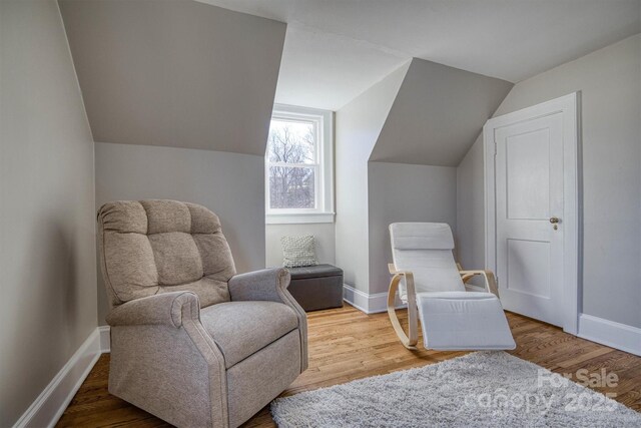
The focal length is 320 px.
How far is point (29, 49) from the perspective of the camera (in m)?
1.36

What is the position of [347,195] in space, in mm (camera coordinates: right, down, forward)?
(286, -194, 3416)

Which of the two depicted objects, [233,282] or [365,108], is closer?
[233,282]

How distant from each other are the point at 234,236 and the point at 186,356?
4.65 ft

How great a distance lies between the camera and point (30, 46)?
1.37m

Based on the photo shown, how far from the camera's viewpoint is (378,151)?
3.01m

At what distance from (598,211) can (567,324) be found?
2.98 ft

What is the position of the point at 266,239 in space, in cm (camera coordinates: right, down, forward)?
(-57, 27, 336)

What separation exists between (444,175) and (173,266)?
2864 mm

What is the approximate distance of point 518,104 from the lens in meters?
2.91

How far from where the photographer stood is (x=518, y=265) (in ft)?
9.64

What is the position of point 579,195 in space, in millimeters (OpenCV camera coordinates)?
(1992, -139, 2441)

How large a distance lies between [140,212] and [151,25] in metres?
1.09

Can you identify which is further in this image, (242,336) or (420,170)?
(420,170)

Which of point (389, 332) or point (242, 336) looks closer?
point (242, 336)

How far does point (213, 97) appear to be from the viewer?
89.4 inches

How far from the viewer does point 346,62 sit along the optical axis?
255cm

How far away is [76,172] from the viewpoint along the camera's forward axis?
6.23ft

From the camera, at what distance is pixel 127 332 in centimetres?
149

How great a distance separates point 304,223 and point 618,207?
2.60 m

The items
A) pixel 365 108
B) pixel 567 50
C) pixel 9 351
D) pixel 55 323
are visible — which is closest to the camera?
pixel 9 351

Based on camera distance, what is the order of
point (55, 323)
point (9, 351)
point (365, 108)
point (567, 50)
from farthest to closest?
point (365, 108), point (567, 50), point (55, 323), point (9, 351)

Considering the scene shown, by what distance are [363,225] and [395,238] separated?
1.46ft
